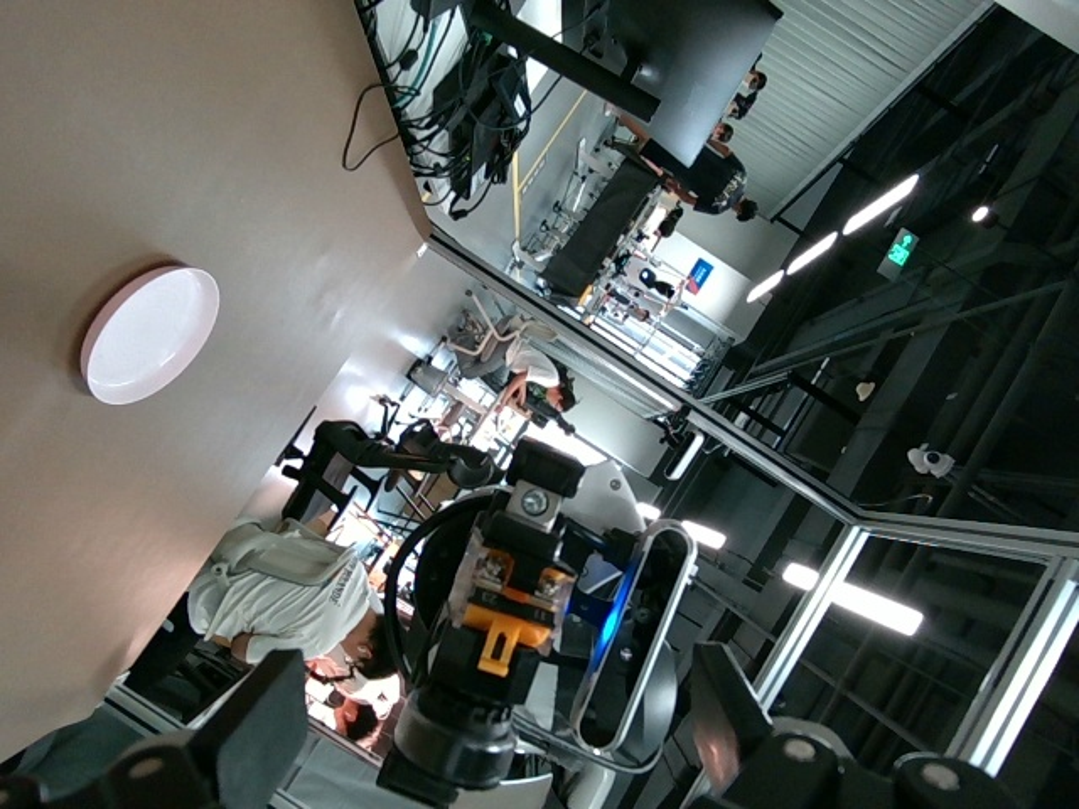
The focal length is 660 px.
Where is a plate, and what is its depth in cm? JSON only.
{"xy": [155, 324], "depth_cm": 74.2}
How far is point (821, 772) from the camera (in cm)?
9.9
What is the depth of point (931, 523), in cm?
117.8
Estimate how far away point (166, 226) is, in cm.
68.0
